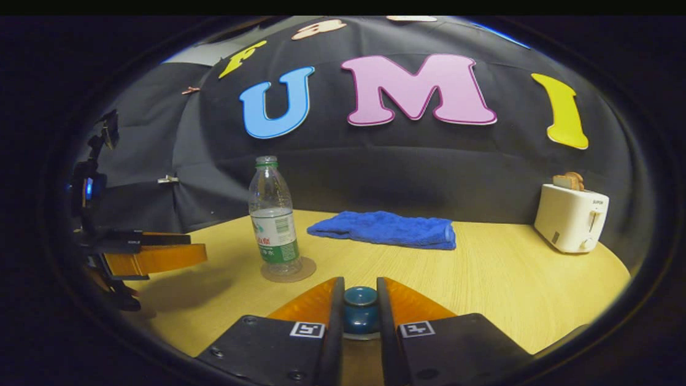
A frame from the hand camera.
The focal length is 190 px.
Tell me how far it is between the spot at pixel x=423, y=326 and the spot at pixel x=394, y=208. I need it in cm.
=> 49.3 centimeters.
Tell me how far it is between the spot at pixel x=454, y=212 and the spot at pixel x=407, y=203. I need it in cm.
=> 14.6 centimeters.
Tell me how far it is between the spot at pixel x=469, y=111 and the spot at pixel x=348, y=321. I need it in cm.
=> 52.6 centimeters.
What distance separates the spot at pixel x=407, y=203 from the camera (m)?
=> 0.508 meters.
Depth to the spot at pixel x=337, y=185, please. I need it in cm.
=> 58.7 centimeters.
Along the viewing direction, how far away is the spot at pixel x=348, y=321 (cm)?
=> 9.0 centimeters.
